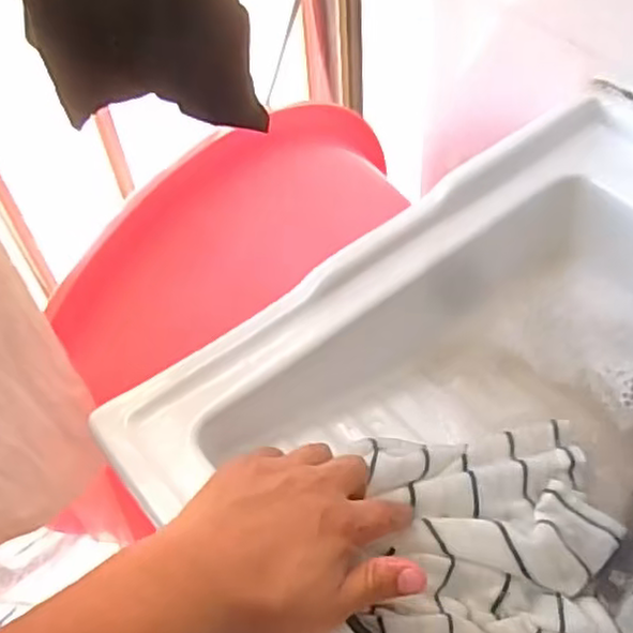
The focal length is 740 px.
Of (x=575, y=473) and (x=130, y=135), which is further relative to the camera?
(x=130, y=135)

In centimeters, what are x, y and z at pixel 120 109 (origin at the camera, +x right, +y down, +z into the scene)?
(-19.6, -20.7, 76.8)

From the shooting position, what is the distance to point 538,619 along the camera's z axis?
45.7cm

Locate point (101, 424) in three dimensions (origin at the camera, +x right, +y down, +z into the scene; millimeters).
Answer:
(-139, 71, 486)

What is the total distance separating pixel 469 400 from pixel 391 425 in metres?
0.073

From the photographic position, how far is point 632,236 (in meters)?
0.609

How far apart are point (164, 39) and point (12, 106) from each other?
0.717 feet

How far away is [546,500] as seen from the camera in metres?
0.512

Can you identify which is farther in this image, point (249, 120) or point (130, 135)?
point (130, 135)

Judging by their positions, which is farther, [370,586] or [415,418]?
[415,418]

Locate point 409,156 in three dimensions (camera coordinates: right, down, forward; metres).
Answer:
(0.126, -0.212, 0.996)

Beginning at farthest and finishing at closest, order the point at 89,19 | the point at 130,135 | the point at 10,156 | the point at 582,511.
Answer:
1. the point at 130,135
2. the point at 10,156
3. the point at 582,511
4. the point at 89,19

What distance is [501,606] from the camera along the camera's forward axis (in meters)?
0.463

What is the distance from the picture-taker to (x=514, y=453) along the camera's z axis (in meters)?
0.540

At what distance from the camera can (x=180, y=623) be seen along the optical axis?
32.6 centimetres

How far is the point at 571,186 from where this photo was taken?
1.987ft

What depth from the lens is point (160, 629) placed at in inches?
12.58

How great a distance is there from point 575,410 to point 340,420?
0.190 meters

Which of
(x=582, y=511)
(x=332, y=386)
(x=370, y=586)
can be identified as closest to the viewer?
(x=370, y=586)

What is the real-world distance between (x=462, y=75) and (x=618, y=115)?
1.213ft

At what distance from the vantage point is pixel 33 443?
54.8 cm

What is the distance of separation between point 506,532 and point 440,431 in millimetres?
101
